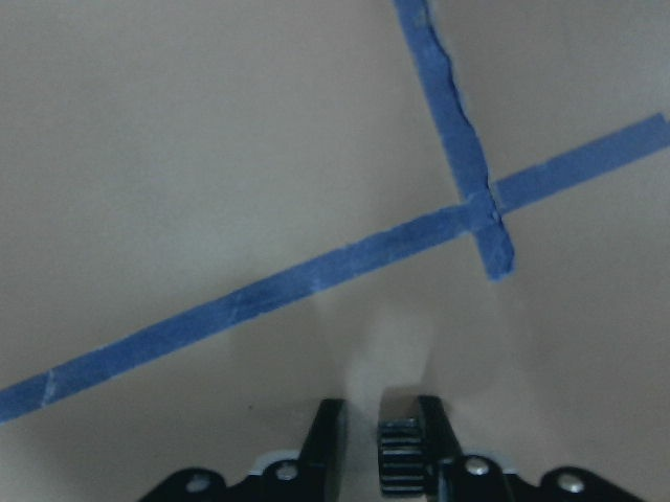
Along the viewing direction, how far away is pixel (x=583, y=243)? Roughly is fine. 14cm.
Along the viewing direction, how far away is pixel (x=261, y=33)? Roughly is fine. 12cm.
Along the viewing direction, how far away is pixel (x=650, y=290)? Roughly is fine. 15cm.
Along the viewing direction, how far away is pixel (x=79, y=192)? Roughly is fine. 13cm.
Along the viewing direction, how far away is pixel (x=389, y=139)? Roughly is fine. 13cm.
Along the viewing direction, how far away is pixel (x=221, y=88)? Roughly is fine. 13cm.
